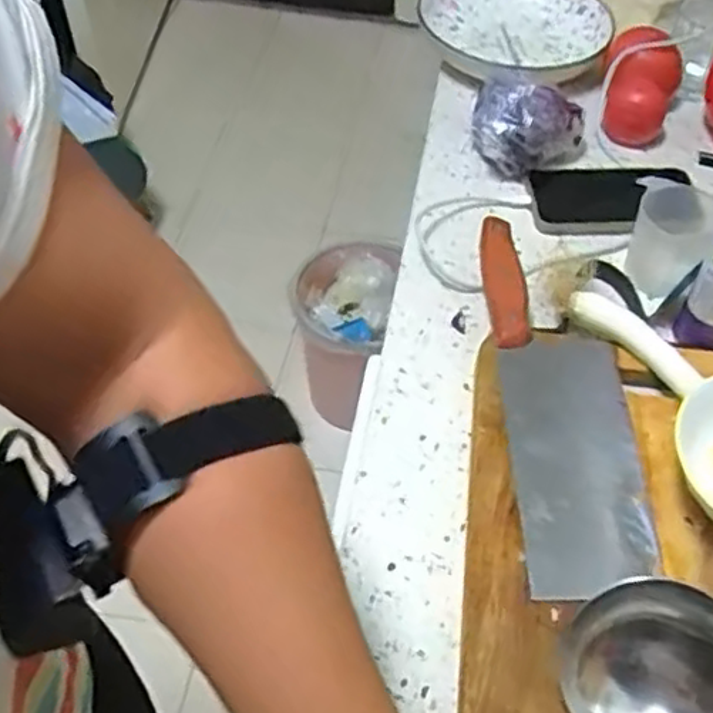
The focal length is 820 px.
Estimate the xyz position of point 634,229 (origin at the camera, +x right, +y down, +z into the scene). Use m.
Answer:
(0.238, -0.108, 0.682)

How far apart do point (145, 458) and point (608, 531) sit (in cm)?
31.0

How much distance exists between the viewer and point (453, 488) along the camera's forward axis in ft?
1.77

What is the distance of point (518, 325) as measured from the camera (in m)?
0.58

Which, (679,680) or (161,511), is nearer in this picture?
(161,511)

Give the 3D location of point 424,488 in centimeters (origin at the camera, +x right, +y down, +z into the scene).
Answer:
(4.7, 8.7, 54.0)

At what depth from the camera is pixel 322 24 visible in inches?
92.89

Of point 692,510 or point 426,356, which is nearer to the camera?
point 692,510

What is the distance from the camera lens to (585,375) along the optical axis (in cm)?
55.9

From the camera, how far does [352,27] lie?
230.2 centimetres

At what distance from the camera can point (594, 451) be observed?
52.3 cm

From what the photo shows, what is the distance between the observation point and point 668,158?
2.496ft

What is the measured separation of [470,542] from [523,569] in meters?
0.04

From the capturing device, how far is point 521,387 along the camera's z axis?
0.56m

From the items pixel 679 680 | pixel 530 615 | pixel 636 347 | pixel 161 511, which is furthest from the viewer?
pixel 636 347

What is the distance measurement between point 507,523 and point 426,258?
0.25m

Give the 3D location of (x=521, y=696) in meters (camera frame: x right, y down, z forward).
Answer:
(0.086, 0.175, 0.423)

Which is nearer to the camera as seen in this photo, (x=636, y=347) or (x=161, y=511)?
(x=161, y=511)

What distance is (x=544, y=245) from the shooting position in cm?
69.0

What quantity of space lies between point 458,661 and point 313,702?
0.714ft

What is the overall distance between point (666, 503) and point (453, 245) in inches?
10.97

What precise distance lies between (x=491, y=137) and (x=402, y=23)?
5.521 ft

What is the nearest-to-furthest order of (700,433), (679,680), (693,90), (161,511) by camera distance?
(161,511) → (679,680) → (700,433) → (693,90)
